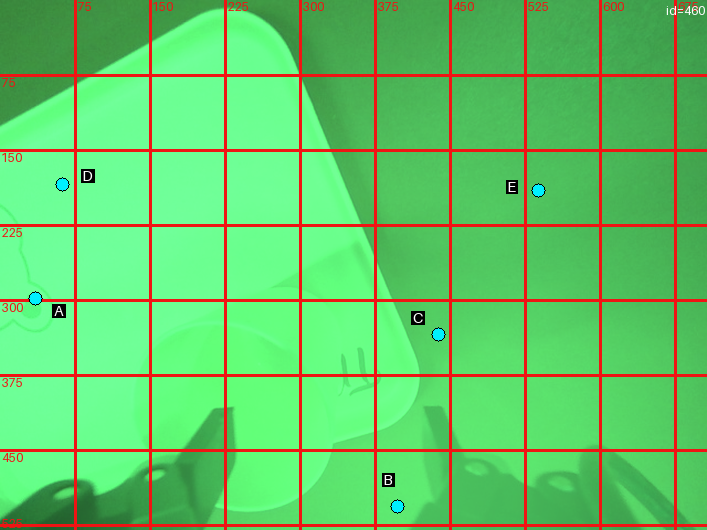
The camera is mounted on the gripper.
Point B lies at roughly 25 cm from the camera.
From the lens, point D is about 23 cm away.
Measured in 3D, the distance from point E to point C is 9 cm.
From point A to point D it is 7 cm.
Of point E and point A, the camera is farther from point A.
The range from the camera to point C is 22 cm.
